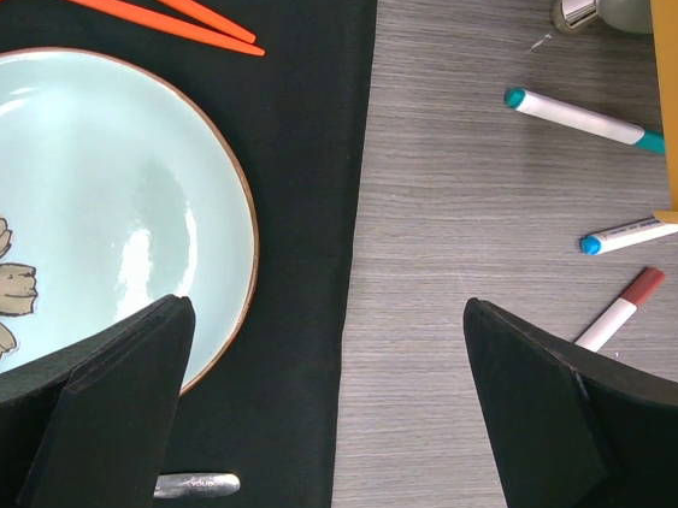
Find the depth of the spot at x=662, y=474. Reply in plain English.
That's 6.1 centimeters.
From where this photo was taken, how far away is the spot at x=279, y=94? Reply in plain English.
About 26.9 centimeters.
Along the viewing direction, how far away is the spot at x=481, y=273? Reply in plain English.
Estimated at 30.4 centimeters.
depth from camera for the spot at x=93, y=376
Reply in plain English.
8.8 centimeters or so.
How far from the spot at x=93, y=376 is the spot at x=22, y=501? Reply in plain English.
Roughly 2.3 centimeters.
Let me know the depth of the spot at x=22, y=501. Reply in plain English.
6.9 centimeters or so.
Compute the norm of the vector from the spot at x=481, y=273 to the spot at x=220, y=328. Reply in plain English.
They're about 16.5 centimeters apart.
